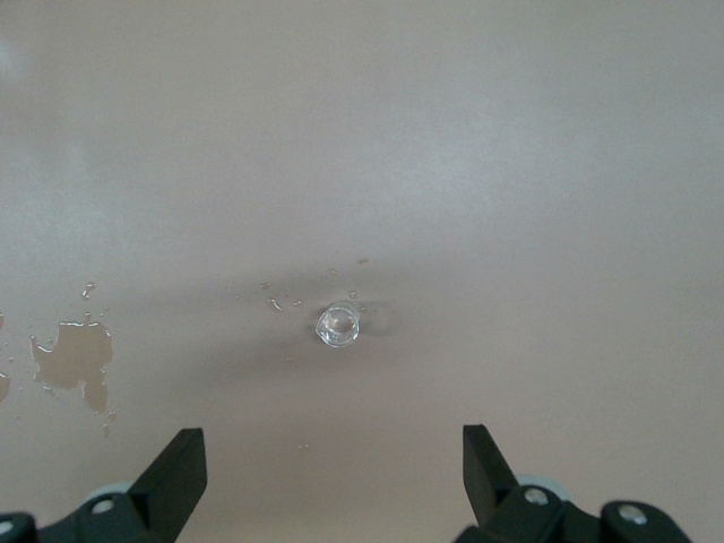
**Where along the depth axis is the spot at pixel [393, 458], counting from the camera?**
Roughly 0.626 m.

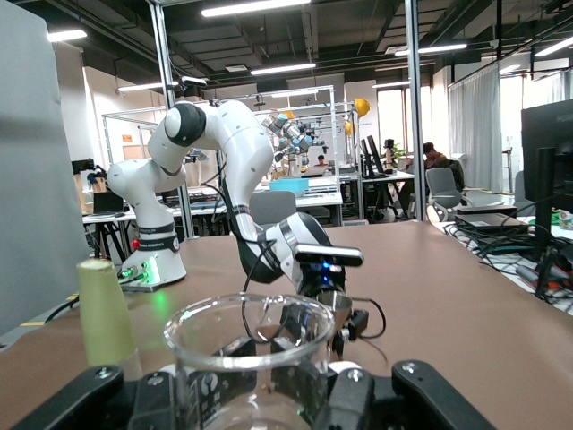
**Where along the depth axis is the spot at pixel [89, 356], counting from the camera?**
Roughly 0.514 m.

